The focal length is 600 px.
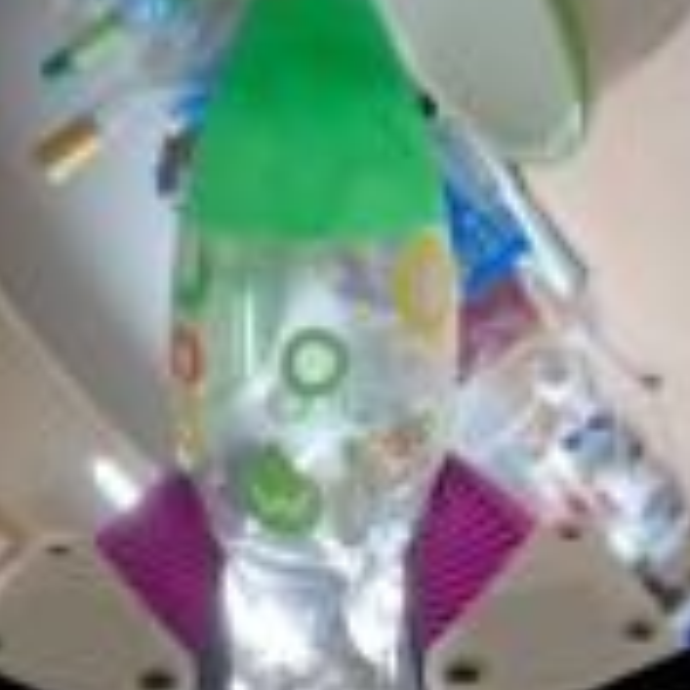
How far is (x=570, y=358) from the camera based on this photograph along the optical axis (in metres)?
0.576

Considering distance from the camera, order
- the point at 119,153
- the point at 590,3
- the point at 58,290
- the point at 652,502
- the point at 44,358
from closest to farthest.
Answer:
the point at 590,3, the point at 652,502, the point at 44,358, the point at 119,153, the point at 58,290

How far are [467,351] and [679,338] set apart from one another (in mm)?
263

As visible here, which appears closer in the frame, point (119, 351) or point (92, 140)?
point (92, 140)

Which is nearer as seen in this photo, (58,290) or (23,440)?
(23,440)

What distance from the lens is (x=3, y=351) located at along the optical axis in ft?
1.695

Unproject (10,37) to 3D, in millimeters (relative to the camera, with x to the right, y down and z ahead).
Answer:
(-404, -348, 563)

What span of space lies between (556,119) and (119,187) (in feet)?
2.108

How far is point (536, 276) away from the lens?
511 millimetres

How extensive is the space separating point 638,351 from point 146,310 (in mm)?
553

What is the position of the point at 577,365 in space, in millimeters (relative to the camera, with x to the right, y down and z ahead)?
(235, 29, 579)

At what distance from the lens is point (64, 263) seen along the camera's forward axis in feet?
2.212

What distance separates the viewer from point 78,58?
383 millimetres

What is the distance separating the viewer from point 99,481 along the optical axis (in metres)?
0.537

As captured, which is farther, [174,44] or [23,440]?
[23,440]

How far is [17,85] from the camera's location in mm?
586

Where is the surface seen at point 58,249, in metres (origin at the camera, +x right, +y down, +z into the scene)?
(-0.350, -0.104, 0.667)

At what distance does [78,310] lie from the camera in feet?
2.290

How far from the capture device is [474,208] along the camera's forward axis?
1.573 feet

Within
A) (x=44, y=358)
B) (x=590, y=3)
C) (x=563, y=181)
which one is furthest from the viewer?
(x=44, y=358)

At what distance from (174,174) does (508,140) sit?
307mm

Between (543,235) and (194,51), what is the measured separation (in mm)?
287

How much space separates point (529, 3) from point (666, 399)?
42.3cm
